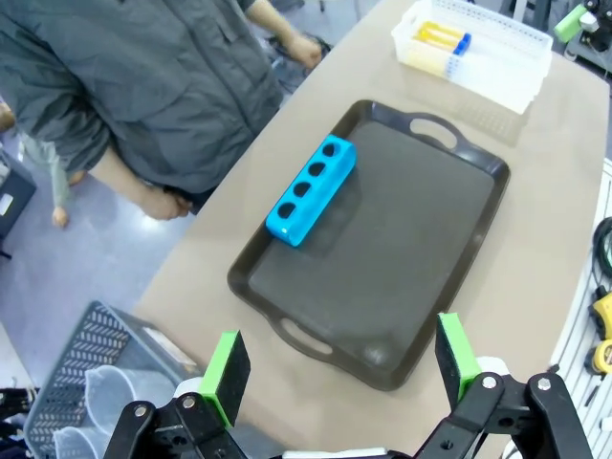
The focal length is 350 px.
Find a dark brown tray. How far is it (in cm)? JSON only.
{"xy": [411, 240], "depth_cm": 48.5}
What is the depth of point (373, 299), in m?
0.465
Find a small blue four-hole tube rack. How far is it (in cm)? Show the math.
Position in the image: (311, 189)
Edges: (278, 237), (346, 140)
Apparent size = √((346 - 278)² + (237 - 140)²) = 118 px
True size ≈ 17.4 cm
Distance = focal length × true size / apparent size = 350 × 17.4 / 118 = 51.6 cm
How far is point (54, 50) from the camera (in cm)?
36.9
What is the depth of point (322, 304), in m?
0.476
